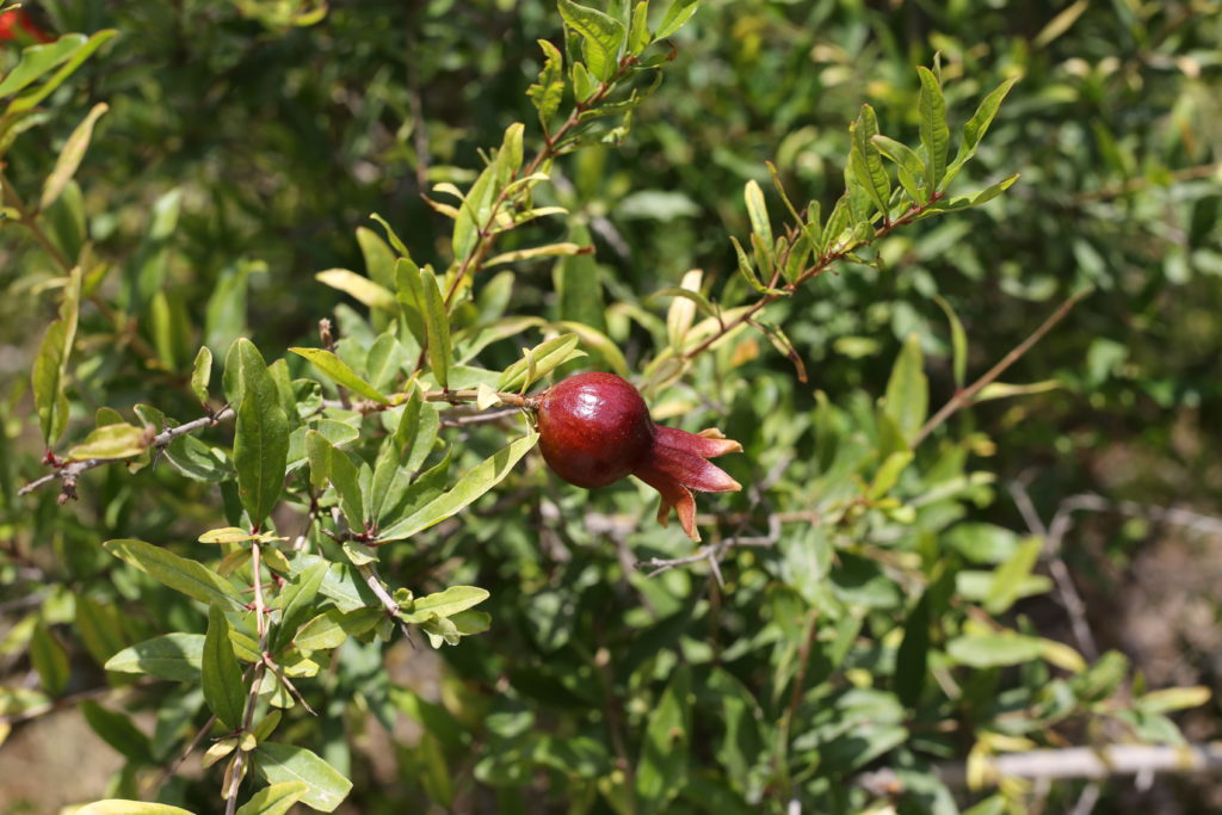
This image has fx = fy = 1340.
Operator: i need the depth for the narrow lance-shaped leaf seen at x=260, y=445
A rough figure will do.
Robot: Approx. 15 in.
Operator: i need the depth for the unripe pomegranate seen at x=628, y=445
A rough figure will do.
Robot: Approx. 15 in.
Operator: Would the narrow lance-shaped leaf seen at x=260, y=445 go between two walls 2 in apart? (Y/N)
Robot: Y.
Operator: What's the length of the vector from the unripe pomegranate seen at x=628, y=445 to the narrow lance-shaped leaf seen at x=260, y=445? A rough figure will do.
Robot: Approx. 4 in.
